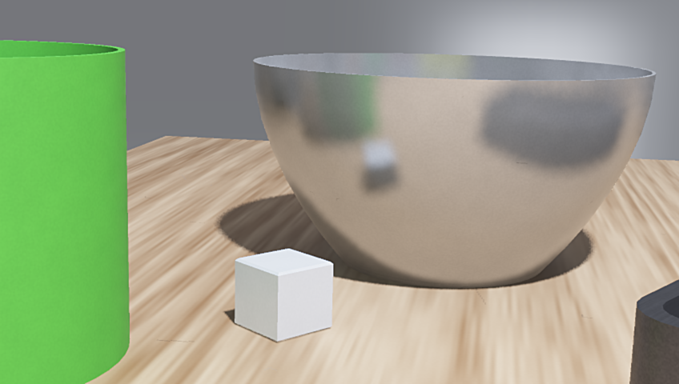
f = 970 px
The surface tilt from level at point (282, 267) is 1 degree.
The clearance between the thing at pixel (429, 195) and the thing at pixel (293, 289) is 3.4 cm.
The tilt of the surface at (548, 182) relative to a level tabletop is 66 degrees.
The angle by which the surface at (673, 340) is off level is 90 degrees.
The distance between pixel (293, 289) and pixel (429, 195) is 6.4 cm.
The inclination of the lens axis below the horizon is 11 degrees.
